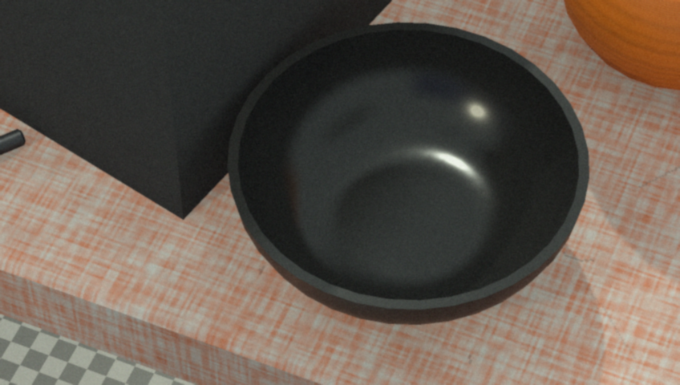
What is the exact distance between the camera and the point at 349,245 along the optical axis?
62.8 centimetres

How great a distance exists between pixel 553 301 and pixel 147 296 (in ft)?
0.39

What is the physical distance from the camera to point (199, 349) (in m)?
0.62

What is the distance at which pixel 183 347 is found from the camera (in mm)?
622

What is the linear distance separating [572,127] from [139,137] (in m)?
0.13

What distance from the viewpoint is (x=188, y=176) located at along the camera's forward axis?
627mm

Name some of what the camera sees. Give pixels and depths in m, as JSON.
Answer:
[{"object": "bowl", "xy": [408, 172], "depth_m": 0.644}]

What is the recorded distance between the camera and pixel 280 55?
2.097ft

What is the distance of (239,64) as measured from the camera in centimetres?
61.8

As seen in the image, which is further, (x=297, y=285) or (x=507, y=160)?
(x=507, y=160)

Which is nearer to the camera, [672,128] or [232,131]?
[232,131]

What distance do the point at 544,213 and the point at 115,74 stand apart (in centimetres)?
13.1

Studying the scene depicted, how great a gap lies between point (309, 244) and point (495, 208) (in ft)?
0.19

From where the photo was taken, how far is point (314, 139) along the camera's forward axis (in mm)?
643

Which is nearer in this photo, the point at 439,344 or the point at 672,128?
the point at 439,344

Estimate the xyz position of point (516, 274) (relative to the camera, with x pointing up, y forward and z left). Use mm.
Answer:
(-23, 585, -48)

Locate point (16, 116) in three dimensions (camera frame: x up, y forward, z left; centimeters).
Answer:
(2.4, 66.1, 10.0)

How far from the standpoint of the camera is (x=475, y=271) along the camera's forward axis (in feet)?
2.04
